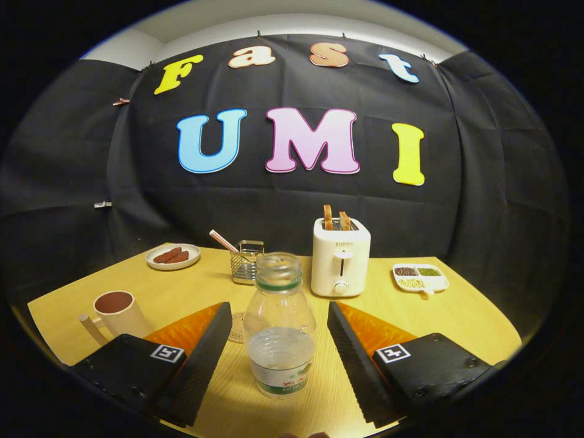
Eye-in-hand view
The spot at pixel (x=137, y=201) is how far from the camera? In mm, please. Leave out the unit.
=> 881
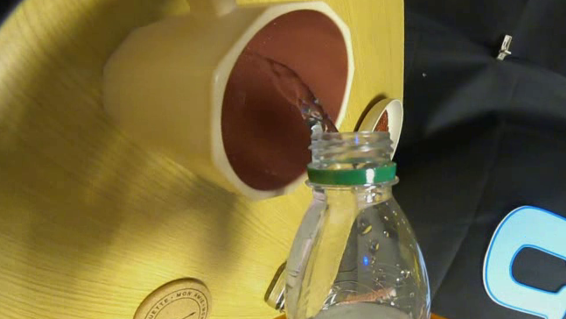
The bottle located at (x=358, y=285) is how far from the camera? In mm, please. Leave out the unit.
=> 85
